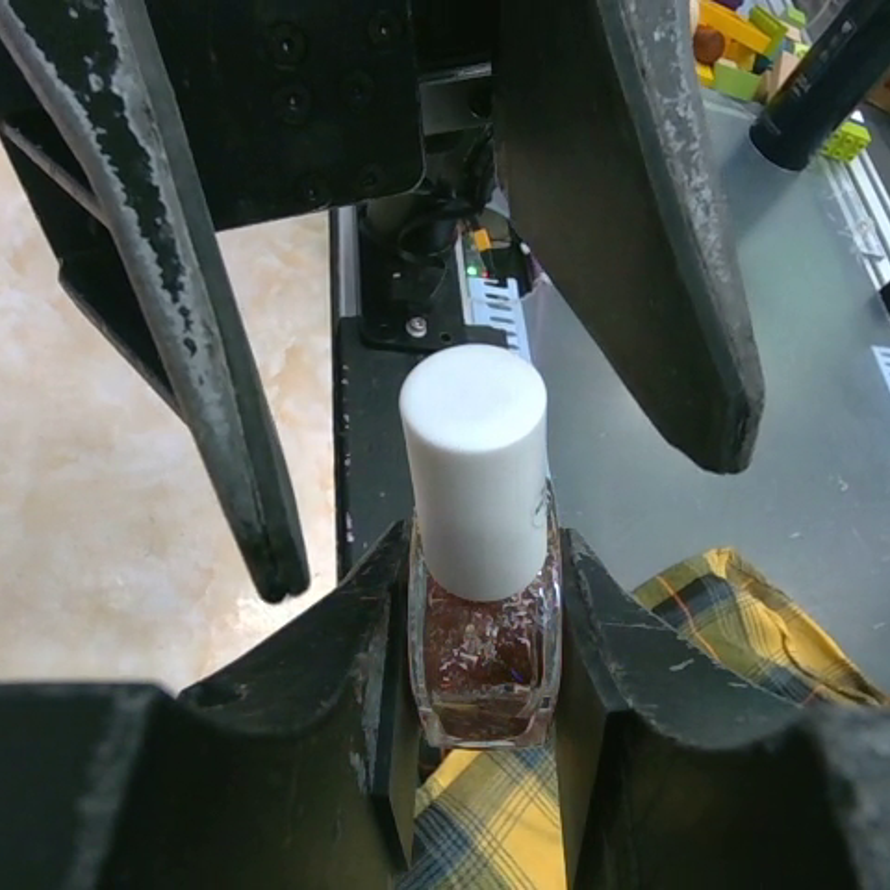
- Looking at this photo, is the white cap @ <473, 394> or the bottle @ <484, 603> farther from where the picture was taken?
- The bottle.
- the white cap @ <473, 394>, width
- 15 mm.
